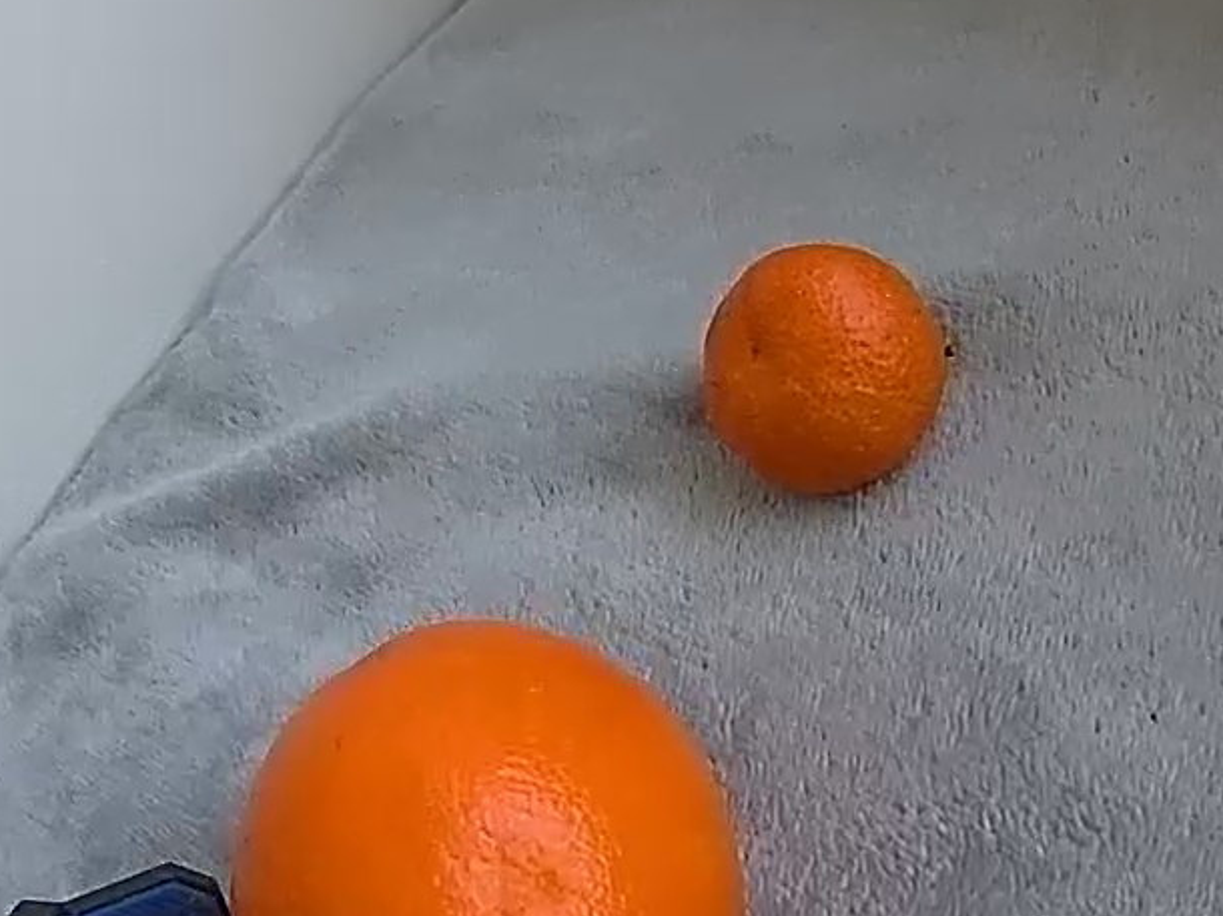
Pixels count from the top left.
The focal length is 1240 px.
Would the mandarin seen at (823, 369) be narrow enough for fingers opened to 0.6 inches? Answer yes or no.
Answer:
no
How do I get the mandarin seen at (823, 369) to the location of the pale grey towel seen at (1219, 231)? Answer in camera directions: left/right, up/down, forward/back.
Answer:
right: 2.7 inches; up: 1.0 inches; forward: 0.0 inches
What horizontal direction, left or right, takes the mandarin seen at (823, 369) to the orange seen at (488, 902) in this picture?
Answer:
left
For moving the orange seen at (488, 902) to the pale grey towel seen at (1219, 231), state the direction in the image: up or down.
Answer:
up
